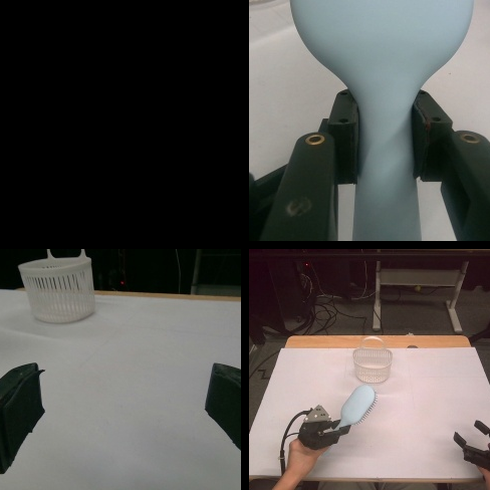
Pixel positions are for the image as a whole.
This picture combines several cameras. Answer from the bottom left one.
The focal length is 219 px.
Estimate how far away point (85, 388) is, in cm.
23.3
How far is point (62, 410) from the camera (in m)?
0.21
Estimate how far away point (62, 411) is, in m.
0.21
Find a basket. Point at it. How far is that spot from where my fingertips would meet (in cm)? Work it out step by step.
Where the fingertips would meet: pixel (123, 382), depth ≈ 11.2 cm
Basket: pixel (58, 291), depth ≈ 35.2 cm
Ahead = object depth - fingertip depth = 35.2 - 11.2 = 24.0 cm
Right of the fingertips ≈ -8.5 cm
Down from the fingertips ≈ -13.2 cm
Total distance = √(ahead² + right² + down²) = √(24.0² + (-8.5)² + (-13.2)²) = 28.7 cm
